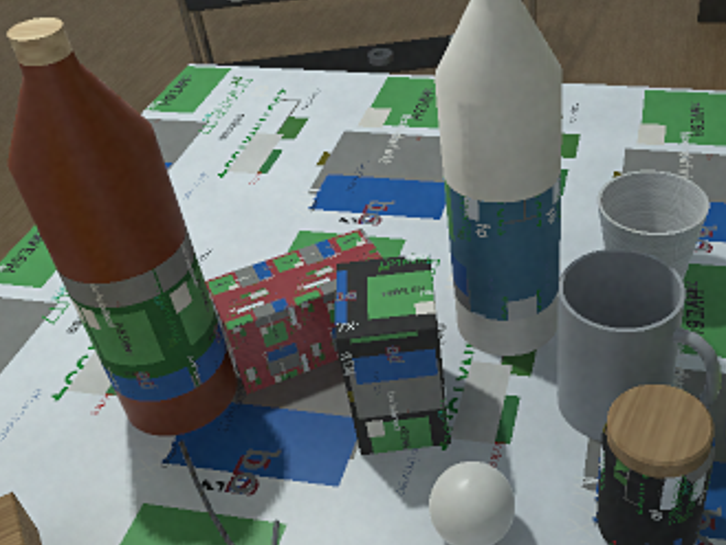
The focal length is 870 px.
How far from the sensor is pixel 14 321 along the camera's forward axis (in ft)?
2.704

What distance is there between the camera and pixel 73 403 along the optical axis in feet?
2.410

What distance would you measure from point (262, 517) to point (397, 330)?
0.169 m

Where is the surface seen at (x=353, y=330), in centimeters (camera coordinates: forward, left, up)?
(57.6, 0.6, -3.8)

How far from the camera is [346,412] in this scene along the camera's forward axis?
0.684 meters

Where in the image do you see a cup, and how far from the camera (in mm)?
(654, 214), 747 mm

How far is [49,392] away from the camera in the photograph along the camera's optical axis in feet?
2.456

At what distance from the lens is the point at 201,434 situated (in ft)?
2.261

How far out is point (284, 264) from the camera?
2.355 feet

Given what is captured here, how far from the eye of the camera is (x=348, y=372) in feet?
1.941

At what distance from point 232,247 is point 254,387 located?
0.199 m

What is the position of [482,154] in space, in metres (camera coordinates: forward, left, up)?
(0.584, -0.081, 0.080)

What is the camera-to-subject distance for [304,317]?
68.8cm
